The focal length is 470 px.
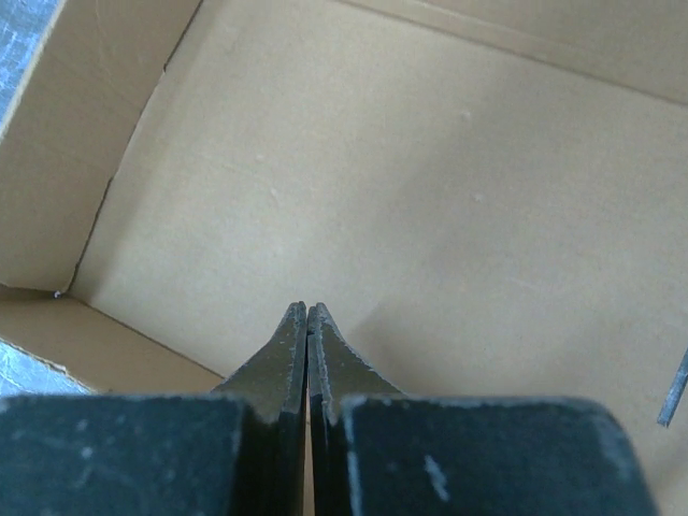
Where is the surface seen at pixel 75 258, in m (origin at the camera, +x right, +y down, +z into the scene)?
(-0.128, 0.000, 0.213)

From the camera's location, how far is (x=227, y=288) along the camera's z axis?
204 mm

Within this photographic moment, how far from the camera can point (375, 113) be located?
207 mm

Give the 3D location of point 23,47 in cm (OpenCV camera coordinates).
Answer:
(-17.2, -11.3, 23.6)

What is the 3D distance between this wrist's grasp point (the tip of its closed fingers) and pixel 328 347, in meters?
0.05

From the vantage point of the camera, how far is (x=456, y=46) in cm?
20.6

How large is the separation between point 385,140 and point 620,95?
0.10 m

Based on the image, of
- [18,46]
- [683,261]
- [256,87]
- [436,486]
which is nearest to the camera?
[436,486]

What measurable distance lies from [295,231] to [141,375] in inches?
3.38

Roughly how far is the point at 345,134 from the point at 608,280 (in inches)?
4.79

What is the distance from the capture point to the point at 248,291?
20.3 centimetres

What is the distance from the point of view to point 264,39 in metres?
0.22

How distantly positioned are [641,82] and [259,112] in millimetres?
160

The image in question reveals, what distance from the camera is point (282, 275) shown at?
0.20 metres

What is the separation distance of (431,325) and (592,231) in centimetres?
7.3

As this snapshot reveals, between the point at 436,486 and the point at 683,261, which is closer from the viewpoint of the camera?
the point at 436,486

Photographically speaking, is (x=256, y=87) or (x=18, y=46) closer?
(x=256, y=87)

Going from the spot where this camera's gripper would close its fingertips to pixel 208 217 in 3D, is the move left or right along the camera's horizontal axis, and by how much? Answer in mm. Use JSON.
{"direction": "left", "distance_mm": 51}

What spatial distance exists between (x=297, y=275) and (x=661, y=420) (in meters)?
0.15

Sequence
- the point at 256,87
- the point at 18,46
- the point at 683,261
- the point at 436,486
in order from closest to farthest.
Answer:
1. the point at 436,486
2. the point at 683,261
3. the point at 256,87
4. the point at 18,46

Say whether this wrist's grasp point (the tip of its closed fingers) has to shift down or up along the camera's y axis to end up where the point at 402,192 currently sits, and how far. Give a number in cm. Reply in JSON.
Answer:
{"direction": "up", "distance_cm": 4.5}

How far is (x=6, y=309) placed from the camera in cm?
18.0

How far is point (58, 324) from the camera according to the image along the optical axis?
18.6 centimetres

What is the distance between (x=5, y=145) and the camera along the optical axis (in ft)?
0.54

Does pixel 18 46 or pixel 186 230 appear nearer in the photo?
pixel 186 230

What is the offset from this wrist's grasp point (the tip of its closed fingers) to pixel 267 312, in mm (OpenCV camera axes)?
(-22, 6, 52)

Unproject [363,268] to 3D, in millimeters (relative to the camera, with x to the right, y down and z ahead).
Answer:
(8, 4, 198)
